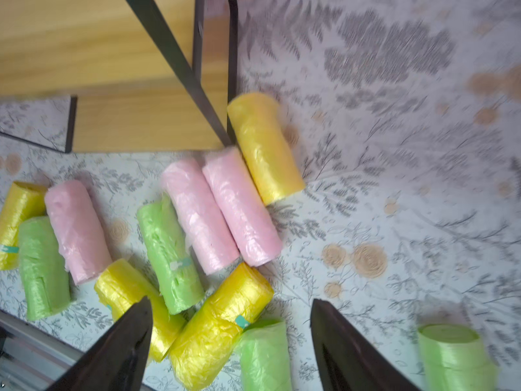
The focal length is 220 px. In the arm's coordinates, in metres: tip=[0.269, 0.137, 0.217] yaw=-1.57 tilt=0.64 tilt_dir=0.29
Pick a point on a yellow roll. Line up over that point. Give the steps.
Yellow roll: at (218, 325)
Going straight down, the gripper lands at: (260, 259)
Error right in the image ≈ -0.048 m
Error up in the image ≈ -0.070 m
Image right, in the arm's axes = (cos(yaw), sin(yaw)) = (cos(-1.57), sin(-1.57)) = (0.001, -1.000)
Image up, in the arm's axes = (-sin(yaw), cos(yaw)) = (1.000, 0.001)
Move = error right * image right + error up * image up = -0.048 * (0.001, -1.000) + (-0.070) * (1.000, 0.001) = (-0.070, 0.048) m
New position = tip + move = (0.269, 0.137) + (-0.070, 0.048) = (0.199, 0.185) m
Length of the move = sqrt((-0.070)^2 + 0.048^2) = 0.085 m
Lined up to begin with (within 0.02 m)? 0.085 >= 0.02, so no
